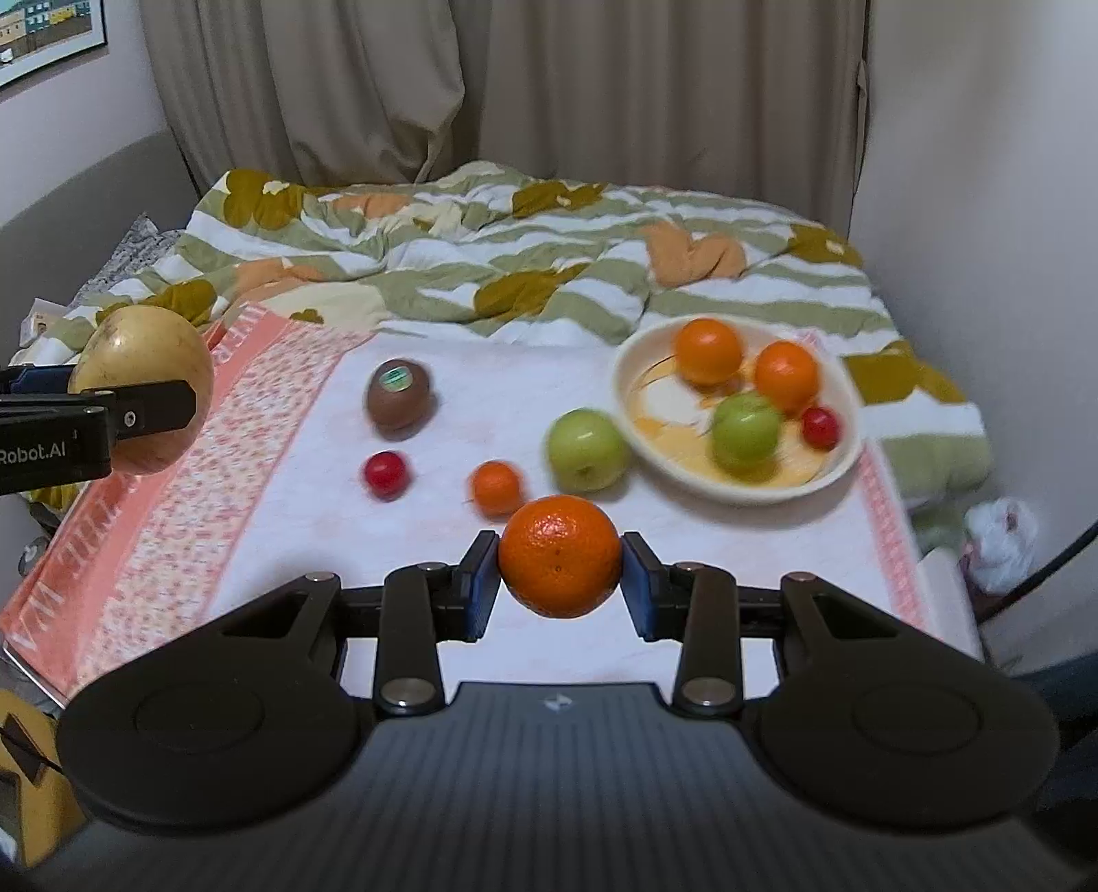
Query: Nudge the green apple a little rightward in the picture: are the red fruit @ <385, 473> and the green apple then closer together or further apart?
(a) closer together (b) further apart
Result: (b) further apart
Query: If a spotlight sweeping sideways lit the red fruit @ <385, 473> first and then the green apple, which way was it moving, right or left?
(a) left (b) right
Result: (b) right
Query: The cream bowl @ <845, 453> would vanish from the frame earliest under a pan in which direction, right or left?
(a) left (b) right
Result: (a) left
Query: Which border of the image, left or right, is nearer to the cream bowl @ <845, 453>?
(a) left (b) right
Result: (b) right
